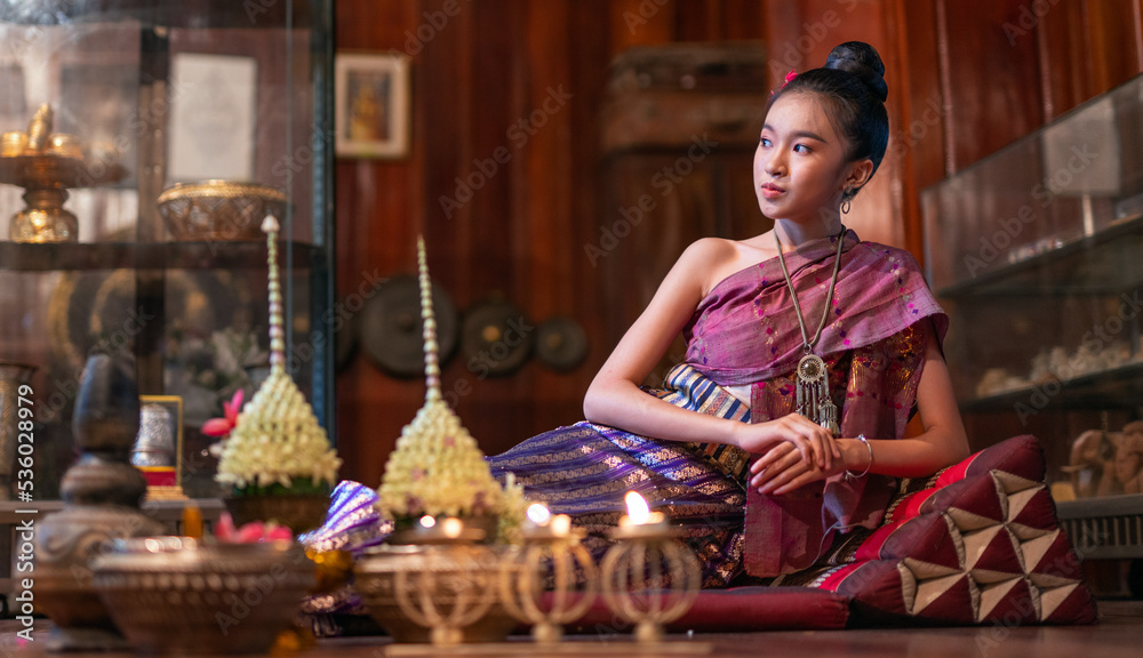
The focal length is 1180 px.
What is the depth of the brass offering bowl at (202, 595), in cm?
117.5
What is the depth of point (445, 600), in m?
1.235
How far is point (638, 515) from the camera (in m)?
1.185
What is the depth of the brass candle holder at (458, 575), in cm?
121.7
